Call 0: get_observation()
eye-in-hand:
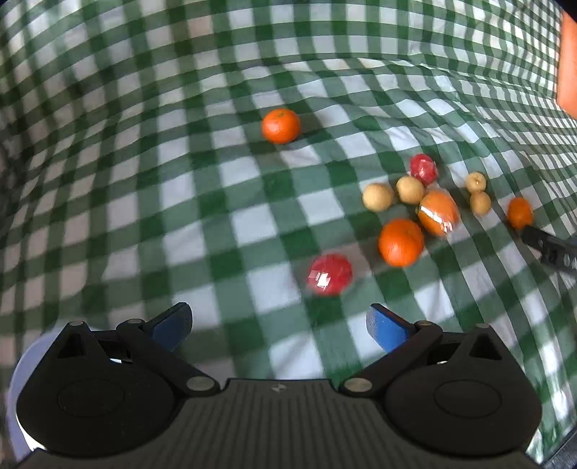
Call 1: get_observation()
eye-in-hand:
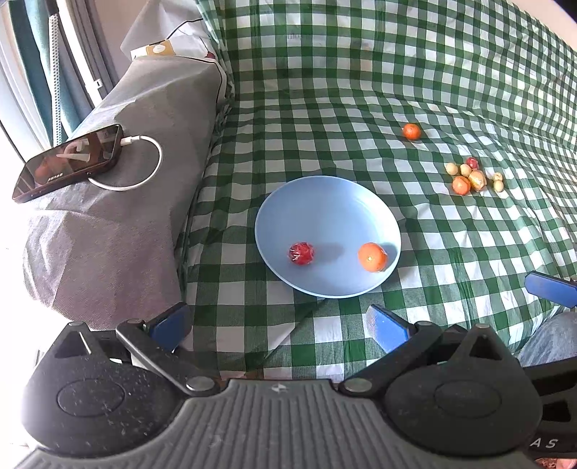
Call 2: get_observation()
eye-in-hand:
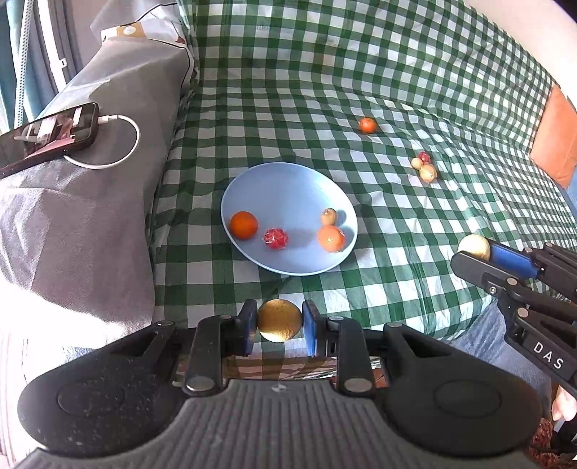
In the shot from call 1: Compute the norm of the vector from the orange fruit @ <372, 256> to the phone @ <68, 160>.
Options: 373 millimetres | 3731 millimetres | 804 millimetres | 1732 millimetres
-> 373 millimetres
